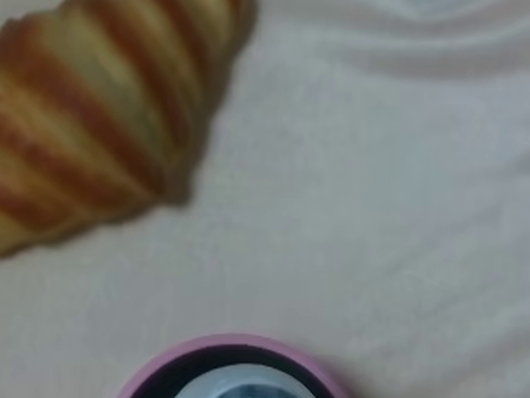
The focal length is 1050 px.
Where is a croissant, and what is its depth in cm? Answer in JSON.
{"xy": [85, 109], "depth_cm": 34.6}
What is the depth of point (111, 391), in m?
0.38
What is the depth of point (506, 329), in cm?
38.7
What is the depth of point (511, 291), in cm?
39.0
